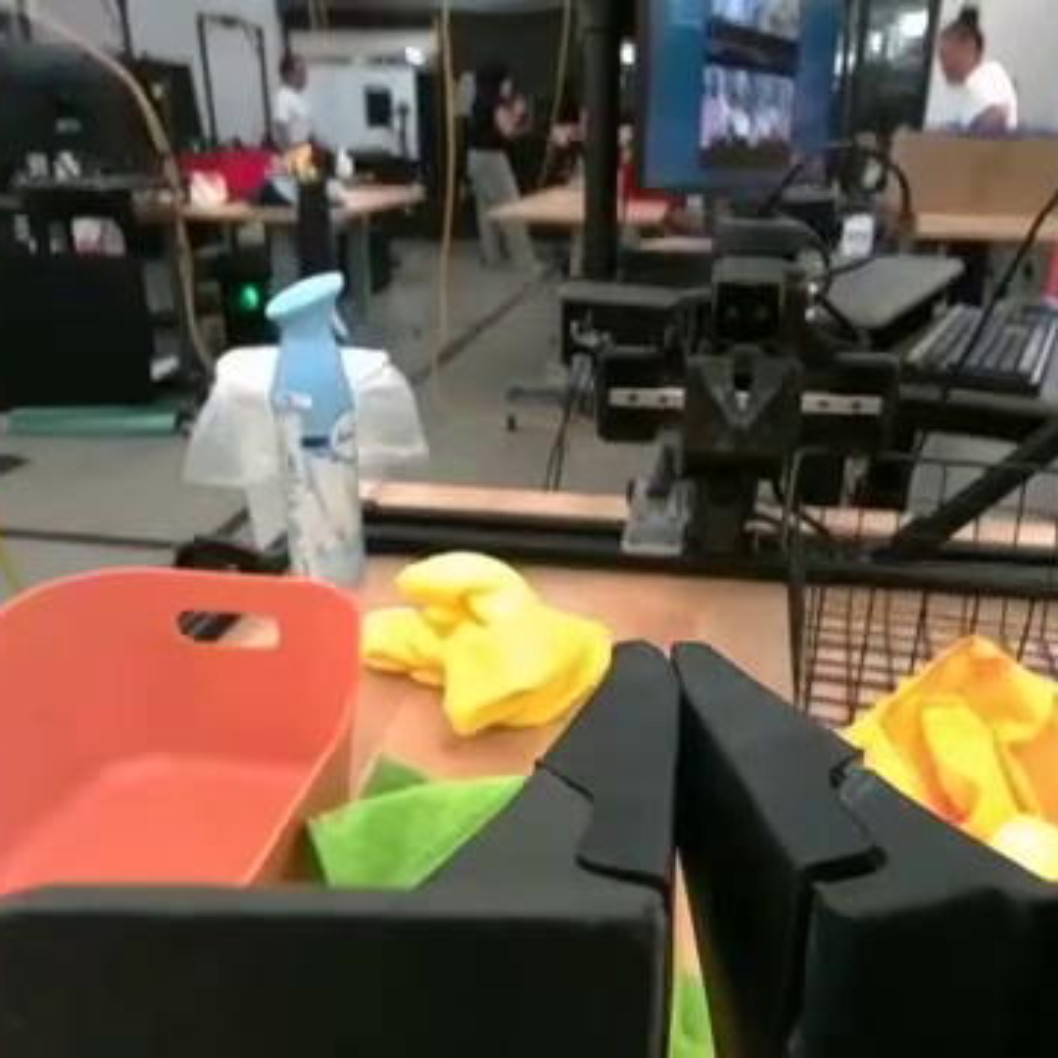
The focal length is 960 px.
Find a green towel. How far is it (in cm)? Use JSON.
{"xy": [398, 833], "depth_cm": 43.7}
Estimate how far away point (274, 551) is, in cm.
80.4
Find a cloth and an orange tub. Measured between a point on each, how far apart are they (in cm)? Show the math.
Cloth: pixel (515, 656), depth ~ 58.2 cm
Orange tub: pixel (89, 750), depth ~ 53.7 cm
Difference across the image ~ 24.4 cm
Depth difference = 58.2 - 53.7 = 4.5 cm
Total distance = sqrt(difference across the image**2 + depth difference**2) = sqrt(24.4**2 + 4.5**2) = 24.8 cm
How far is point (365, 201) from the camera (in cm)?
523.7
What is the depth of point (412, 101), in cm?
570.5
